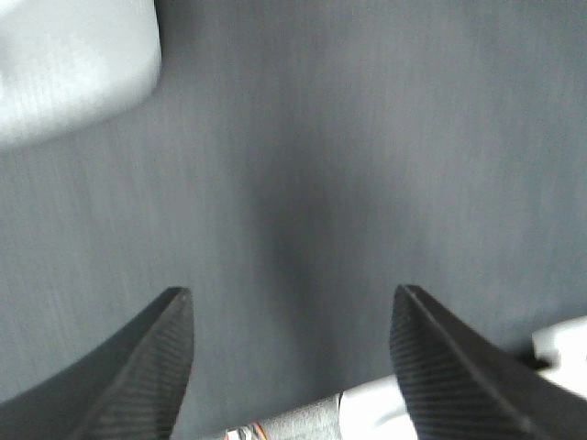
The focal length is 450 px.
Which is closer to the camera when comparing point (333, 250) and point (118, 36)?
point (118, 36)

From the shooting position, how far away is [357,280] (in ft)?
1.145

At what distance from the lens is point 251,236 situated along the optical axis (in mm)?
351

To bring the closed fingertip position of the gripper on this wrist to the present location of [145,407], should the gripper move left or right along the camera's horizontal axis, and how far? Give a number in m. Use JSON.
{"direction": "left", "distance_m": 0.027}

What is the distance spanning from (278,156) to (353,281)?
11.4 centimetres

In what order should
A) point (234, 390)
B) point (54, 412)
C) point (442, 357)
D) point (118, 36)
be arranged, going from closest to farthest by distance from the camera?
point (54, 412) → point (442, 357) → point (118, 36) → point (234, 390)

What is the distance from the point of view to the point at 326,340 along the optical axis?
34.5 centimetres

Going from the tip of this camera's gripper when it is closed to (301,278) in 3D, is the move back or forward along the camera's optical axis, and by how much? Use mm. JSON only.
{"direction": "forward", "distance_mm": 228}

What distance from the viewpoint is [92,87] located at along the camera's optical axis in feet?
1.101

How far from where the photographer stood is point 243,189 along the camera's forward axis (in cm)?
35.4

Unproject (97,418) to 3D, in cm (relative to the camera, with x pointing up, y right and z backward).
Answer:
(-3.1, -2.7, -6.4)

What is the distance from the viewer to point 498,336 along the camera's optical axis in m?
0.347

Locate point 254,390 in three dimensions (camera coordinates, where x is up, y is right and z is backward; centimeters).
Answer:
(-14.3, -2.8, -34.2)

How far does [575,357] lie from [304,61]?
0.309 metres

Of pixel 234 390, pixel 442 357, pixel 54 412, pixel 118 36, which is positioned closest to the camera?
pixel 54 412

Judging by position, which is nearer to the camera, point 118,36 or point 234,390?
point 118,36

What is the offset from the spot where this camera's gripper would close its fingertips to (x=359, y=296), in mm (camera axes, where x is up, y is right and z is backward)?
(-43, 52, -227)

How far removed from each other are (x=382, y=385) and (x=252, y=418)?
101 mm

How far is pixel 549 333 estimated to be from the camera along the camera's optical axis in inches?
13.68

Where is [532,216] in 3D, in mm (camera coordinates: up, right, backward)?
(-13, 186, -353)

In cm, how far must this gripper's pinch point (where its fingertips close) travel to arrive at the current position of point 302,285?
23.0

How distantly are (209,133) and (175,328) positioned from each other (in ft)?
0.885

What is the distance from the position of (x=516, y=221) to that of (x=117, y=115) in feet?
1.055

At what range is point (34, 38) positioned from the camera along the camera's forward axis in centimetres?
25.1

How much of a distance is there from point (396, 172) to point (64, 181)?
0.258 metres

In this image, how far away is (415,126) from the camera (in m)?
0.358
